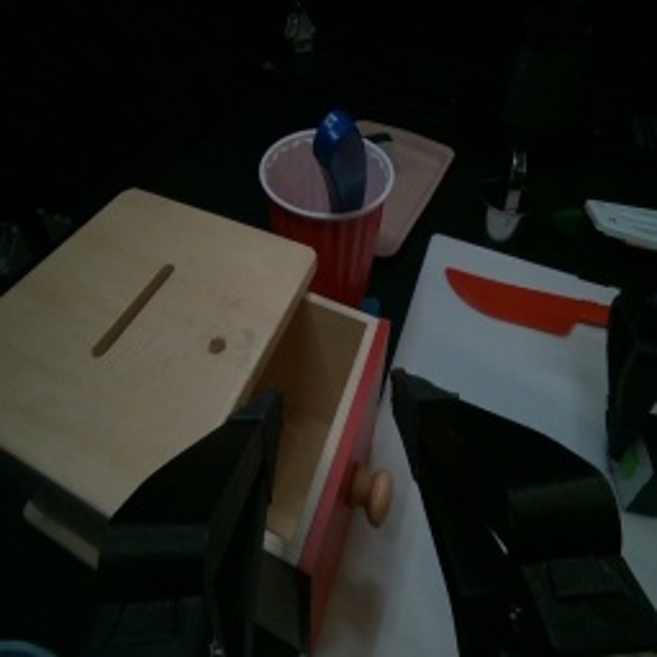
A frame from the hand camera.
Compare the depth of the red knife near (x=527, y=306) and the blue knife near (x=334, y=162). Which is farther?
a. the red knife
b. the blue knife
a

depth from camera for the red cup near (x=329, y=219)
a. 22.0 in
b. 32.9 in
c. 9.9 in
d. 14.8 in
c

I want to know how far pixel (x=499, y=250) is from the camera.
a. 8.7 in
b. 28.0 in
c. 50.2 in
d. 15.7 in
d

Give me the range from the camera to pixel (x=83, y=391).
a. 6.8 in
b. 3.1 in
a

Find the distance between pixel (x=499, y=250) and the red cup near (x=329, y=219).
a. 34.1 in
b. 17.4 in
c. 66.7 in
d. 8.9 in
d

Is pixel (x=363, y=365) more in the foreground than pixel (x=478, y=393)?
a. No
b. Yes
b

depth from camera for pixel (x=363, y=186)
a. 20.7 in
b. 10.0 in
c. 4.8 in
b

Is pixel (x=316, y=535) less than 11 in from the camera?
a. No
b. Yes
b

